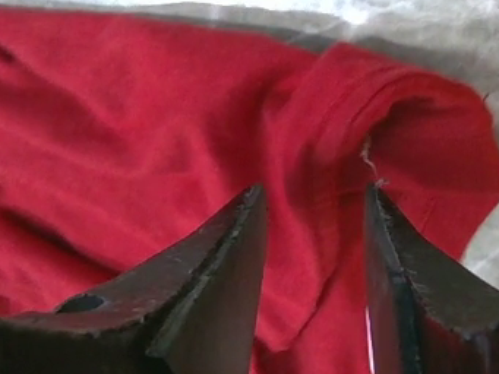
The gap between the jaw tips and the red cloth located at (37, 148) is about 12 centimetres.
